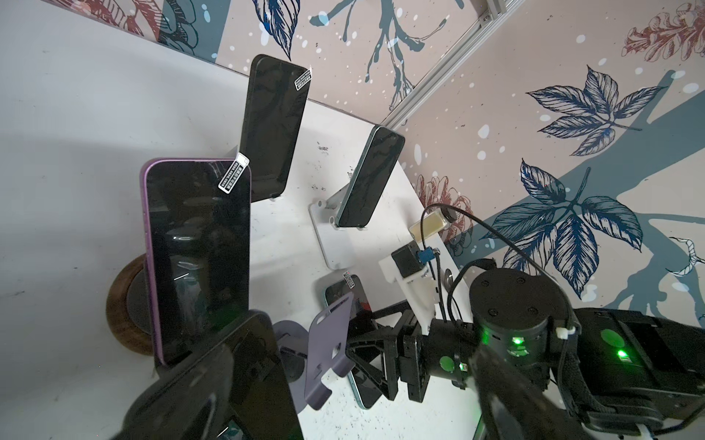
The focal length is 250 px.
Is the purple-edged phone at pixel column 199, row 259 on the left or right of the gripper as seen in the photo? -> left
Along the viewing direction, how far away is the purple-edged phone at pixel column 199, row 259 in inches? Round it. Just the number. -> 7
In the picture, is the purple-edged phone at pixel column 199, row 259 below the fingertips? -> no
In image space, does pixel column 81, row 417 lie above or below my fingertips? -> below
